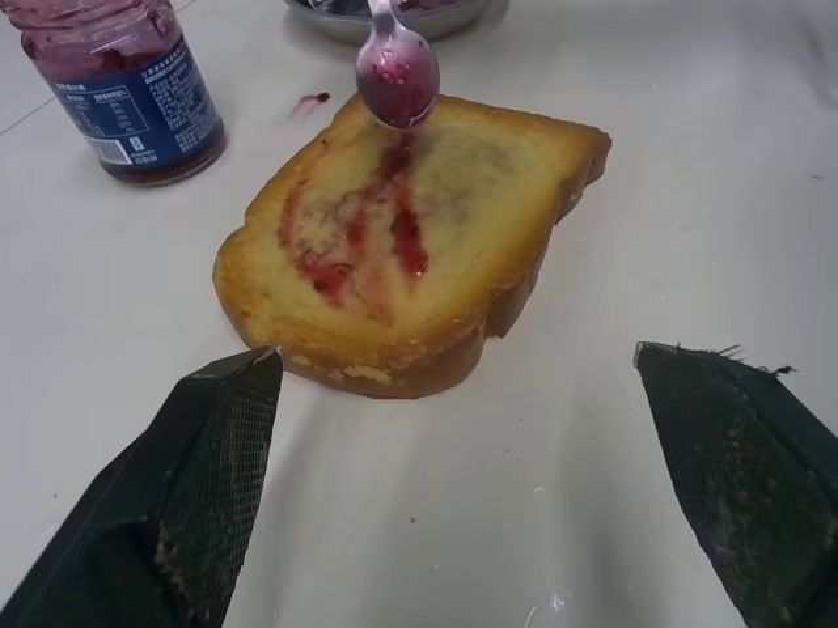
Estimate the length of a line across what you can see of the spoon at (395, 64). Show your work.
True size ~ 2.7 cm
Endpoints: (356, 64), (437, 64)
Apparent size = 437 - 356 = 81 px
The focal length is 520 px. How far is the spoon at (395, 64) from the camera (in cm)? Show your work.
Depth = focal length * true size / apparent size = 520 * 2.7 / 81 = 17.3 cm
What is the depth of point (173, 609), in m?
0.06
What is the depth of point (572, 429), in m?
0.15
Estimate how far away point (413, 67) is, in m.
0.17
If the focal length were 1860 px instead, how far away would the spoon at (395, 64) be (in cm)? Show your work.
Depth = focal length * true size / apparent size = 1860 * 2.7 / 81 = 62.0 cm
